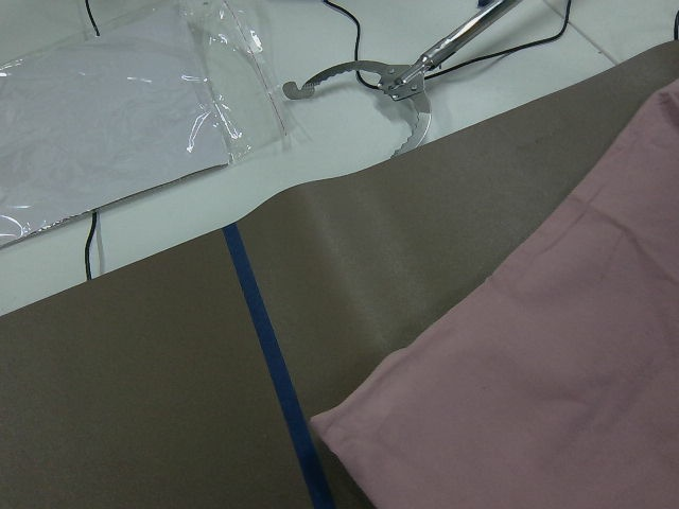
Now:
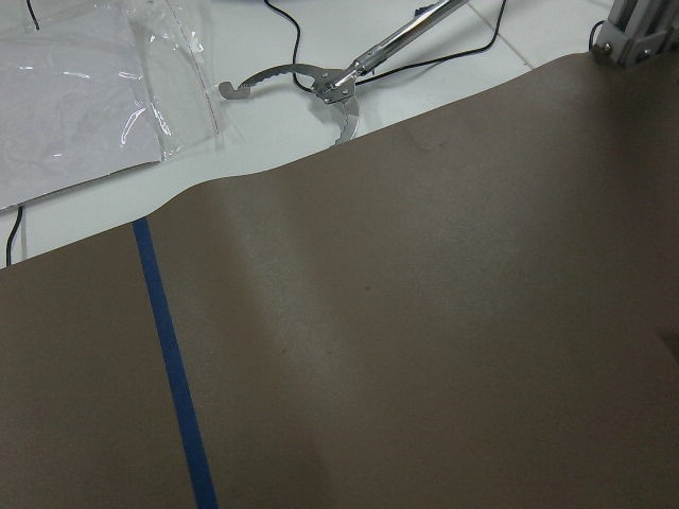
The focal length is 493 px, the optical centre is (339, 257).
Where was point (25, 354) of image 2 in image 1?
[128, 364]
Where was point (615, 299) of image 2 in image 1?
out of view
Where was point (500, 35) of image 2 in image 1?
[570, 23]
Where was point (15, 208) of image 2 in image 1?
[89, 214]
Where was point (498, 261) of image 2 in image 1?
[611, 263]
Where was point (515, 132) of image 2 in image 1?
[615, 125]
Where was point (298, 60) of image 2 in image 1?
[361, 57]
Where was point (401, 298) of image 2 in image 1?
[511, 304]
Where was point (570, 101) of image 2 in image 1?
[672, 91]
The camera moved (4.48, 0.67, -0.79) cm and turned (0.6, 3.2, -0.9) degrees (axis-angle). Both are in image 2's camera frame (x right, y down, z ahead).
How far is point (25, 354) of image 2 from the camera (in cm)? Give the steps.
Match in image 1: (128, 364)
Lens distortion: small
Without the rotation = (128, 364) rotated by (-0.6, -3.2, 0.9) degrees = (92, 369)
Disparity in x = 92 - 25 = 67 px
Pixels from centre = 92 - 339 = -247 px
Depth = (focal length × move right - pixels from centre × move ahead) / disparity = (493 × 4.48 - (-247) × (-0.79)) / 67 = (2208.64 - 195.13) / 67 = 2013.51 / 67 = 30.1 cm
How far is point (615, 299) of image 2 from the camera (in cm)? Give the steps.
Match in image 1: out of view, so can't triangulate
Depth by eye ≈ 28.2 cm
